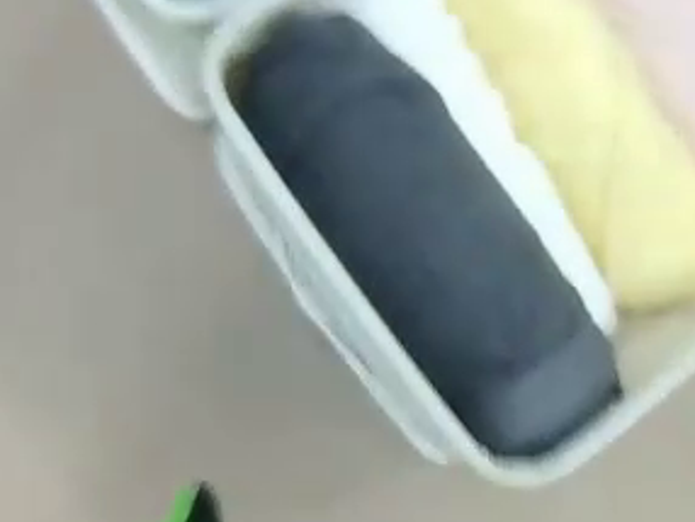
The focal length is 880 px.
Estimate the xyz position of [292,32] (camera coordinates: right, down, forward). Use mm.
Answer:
(-23, -90, 344)

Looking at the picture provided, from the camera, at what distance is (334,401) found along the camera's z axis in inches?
18.12

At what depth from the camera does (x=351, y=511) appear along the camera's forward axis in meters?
0.456

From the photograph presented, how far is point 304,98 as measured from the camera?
33.8cm

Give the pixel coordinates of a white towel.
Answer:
(489, 120)

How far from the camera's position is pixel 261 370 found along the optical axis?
0.458 metres

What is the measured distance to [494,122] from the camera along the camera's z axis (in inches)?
16.19

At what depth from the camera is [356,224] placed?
338 mm

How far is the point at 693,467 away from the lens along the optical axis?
479 millimetres

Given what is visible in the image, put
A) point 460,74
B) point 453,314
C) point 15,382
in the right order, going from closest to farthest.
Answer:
point 453,314
point 460,74
point 15,382

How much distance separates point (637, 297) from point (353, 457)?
0.170 metres

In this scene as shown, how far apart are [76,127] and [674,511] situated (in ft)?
1.312

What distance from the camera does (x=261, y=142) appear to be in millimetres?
345

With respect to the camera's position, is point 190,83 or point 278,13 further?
point 190,83

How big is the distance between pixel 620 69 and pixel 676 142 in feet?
0.153

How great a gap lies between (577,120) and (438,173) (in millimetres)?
110

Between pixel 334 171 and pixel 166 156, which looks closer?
pixel 334 171

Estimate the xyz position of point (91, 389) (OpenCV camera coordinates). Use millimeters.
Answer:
(-135, 66, 448)
